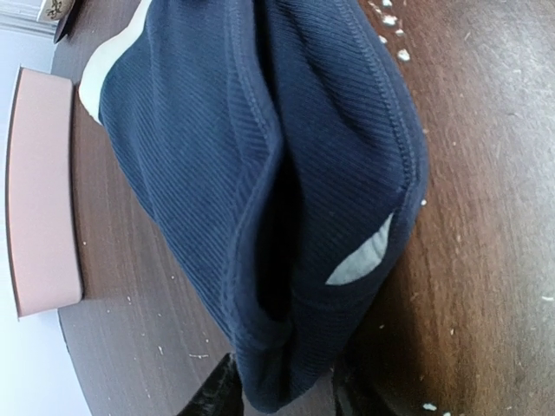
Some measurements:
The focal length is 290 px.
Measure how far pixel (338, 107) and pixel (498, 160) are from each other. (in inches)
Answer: 2.0 inches.
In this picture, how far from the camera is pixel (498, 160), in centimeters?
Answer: 6.5 centimeters.
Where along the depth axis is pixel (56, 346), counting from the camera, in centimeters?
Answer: 38.8 centimeters.
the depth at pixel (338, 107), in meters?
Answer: 0.086 meters.
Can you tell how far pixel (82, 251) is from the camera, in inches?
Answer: 10.1 inches.
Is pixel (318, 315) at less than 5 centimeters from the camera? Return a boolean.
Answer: False
